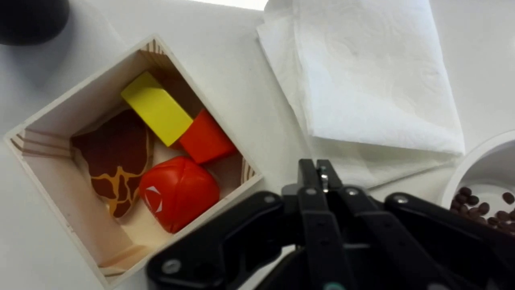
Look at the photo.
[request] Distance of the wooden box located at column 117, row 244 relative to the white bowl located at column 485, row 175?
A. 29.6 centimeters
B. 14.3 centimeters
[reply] A. 29.6 centimeters
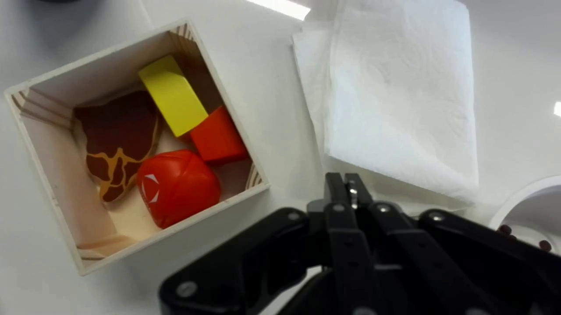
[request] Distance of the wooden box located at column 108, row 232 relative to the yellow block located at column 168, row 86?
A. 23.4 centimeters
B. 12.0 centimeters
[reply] B. 12.0 centimeters
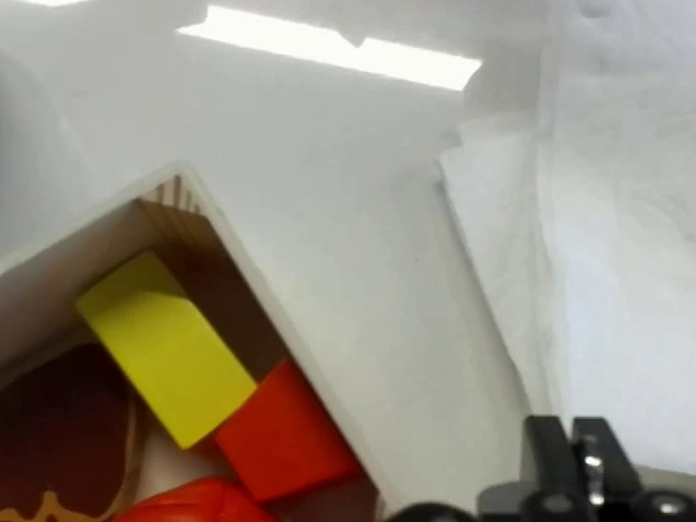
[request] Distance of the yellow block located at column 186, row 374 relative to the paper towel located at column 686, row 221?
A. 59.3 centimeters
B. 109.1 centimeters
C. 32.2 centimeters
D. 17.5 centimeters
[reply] D. 17.5 centimeters
